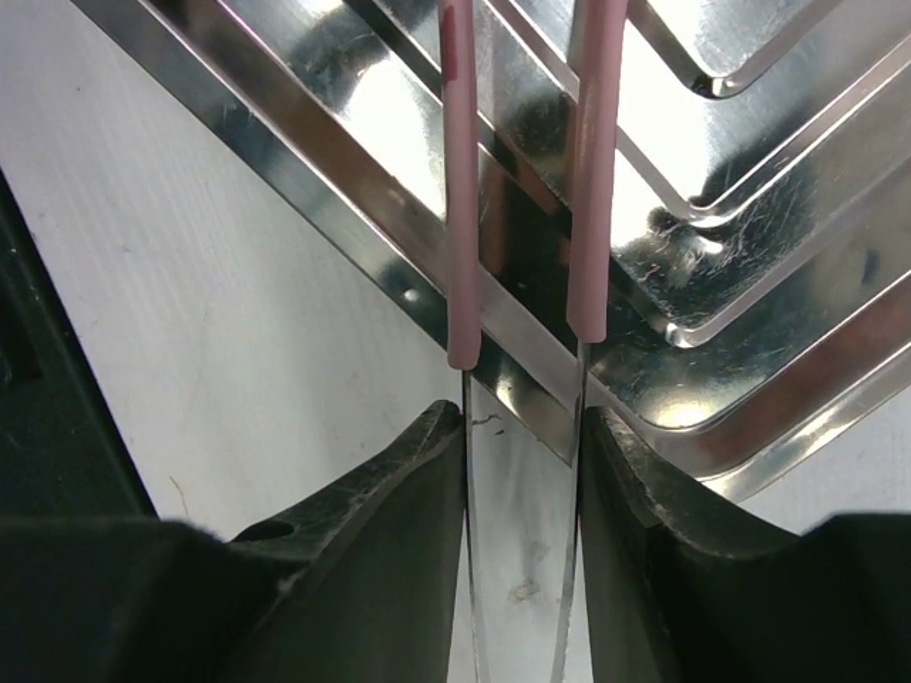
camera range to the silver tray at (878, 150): 14.9 cm
